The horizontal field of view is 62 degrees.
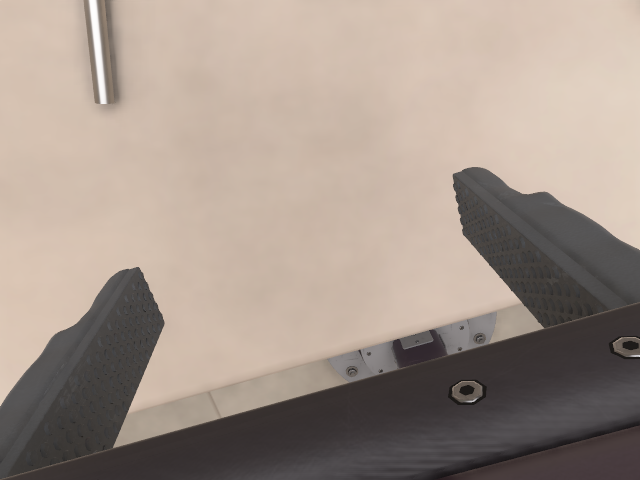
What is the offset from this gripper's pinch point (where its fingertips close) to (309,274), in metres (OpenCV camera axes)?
(0.001, 0.013, 0.074)

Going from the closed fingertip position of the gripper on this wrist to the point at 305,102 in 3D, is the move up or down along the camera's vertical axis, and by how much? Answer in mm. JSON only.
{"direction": "up", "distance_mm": 63}

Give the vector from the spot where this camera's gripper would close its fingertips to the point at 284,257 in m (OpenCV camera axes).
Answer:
(-0.011, 0.005, 0.070)

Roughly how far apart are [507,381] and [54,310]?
9.72 inches

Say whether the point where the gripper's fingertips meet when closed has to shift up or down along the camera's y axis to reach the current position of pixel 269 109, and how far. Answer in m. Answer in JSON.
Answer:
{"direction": "up", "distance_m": 0.060}

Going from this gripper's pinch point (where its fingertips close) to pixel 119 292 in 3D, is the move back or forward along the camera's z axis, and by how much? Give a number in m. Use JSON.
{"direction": "back", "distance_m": 0.020}

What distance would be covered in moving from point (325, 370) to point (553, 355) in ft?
3.64

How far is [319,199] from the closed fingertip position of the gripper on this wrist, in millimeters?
65

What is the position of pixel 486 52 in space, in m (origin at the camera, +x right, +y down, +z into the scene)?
(0.071, -0.080, 0.226)

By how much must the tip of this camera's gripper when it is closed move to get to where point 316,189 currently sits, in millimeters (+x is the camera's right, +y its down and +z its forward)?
(4, -27, 58)

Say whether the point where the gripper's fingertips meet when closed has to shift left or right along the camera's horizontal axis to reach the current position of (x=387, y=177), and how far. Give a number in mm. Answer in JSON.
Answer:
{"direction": "right", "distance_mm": 37}

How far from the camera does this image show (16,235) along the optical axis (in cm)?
24.4

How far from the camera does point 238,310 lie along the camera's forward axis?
0.27 m

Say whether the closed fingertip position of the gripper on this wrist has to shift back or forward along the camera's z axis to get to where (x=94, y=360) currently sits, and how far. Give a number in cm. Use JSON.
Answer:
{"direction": "back", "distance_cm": 4.9}

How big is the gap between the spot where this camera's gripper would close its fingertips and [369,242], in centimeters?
7.6

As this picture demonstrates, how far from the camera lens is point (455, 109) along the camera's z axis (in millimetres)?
234

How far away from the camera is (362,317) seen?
10.66 inches

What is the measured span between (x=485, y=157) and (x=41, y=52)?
195mm

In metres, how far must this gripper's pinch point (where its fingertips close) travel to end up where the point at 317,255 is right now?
0.07

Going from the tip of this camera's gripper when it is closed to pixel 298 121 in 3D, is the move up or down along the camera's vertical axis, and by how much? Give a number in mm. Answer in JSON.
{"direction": "up", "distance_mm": 56}
